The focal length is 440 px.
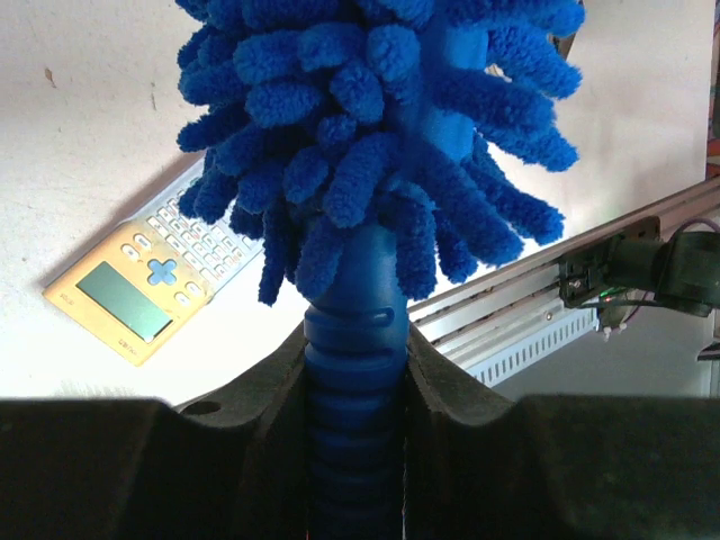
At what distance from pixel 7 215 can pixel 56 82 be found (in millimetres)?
85

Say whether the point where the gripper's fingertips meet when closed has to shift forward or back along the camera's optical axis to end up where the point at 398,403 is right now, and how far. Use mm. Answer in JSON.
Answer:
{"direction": "back", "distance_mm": 47}

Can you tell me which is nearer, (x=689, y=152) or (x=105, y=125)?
(x=105, y=125)

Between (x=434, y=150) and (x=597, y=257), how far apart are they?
1.769 feet

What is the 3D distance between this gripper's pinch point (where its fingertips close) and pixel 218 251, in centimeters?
19.4

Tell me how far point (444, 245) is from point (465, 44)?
0.129 feet

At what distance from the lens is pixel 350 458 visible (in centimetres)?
9.9

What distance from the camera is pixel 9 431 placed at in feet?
0.107

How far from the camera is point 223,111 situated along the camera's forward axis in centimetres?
9.4

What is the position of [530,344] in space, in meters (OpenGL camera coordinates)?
(0.202, -0.089, -0.524)

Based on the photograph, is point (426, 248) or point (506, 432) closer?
point (506, 432)

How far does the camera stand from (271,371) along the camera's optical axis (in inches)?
3.70

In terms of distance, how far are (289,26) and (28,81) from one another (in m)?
0.259

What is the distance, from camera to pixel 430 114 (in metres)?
0.083

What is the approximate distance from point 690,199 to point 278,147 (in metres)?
0.758

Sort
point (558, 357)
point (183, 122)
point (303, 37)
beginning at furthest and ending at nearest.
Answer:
point (558, 357)
point (183, 122)
point (303, 37)

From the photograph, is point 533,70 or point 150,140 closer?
point 533,70

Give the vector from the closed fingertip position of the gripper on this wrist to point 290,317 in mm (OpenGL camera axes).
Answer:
(-56, -22, -216)

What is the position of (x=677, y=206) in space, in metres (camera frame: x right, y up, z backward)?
(0.462, 0.092, -0.636)

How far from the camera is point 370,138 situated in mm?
83

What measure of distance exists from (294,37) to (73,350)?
0.964 ft

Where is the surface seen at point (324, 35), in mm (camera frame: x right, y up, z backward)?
(-6, 41, -77)

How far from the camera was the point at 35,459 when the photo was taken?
31 millimetres

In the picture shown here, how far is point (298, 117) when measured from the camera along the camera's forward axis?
84mm

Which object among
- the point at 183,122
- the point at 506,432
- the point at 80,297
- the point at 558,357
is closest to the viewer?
the point at 506,432

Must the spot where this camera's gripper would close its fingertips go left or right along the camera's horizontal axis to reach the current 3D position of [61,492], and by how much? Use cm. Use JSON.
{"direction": "left", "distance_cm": 1.9}

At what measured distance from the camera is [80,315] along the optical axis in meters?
0.280
